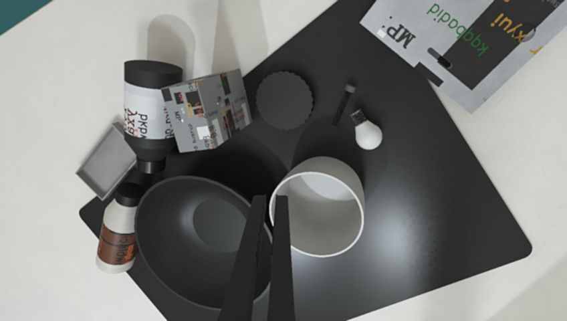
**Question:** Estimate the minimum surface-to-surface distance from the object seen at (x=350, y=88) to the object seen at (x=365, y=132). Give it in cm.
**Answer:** 0.7 centimetres.

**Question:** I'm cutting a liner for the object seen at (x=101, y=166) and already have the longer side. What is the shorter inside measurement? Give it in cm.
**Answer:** 4.4 centimetres.

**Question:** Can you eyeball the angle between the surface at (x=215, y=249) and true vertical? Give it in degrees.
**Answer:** 87°.

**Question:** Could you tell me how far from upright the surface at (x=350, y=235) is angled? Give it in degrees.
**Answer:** 2°.

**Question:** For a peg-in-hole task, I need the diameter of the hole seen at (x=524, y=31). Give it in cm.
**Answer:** 1.5 centimetres.

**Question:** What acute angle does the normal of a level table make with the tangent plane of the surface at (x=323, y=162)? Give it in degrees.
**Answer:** 6°.

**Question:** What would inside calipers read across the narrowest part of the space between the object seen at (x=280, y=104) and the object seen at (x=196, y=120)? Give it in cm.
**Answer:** 1.3 centimetres.

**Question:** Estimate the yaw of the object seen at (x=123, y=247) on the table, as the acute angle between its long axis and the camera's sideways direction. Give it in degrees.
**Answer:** 68°.

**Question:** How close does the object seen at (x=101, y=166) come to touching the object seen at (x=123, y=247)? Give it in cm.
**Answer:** 0.9 centimetres.

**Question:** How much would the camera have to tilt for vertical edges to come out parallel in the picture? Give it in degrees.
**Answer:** 64°.

